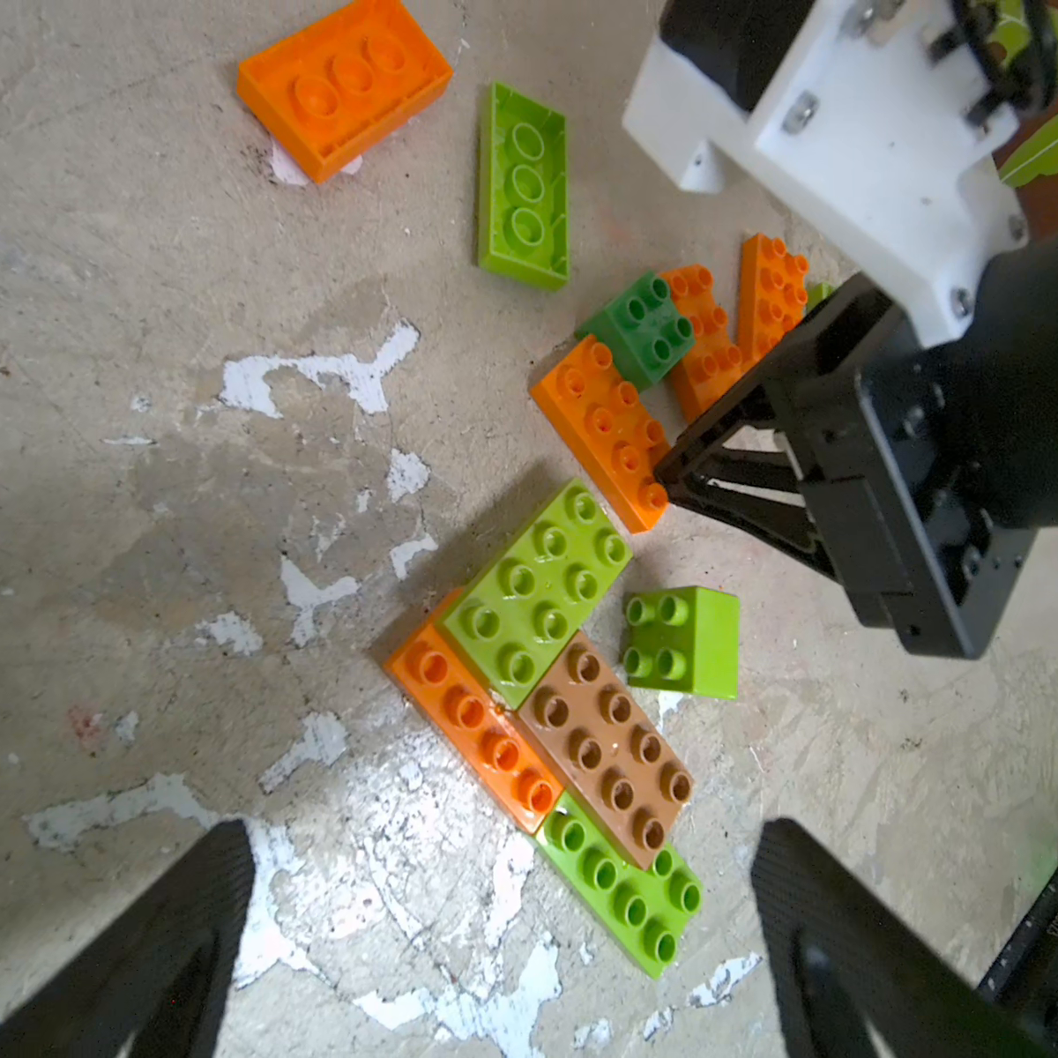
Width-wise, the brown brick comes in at 3.3cm.
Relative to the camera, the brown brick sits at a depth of 17.3cm.
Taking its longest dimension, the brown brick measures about 6.3cm.
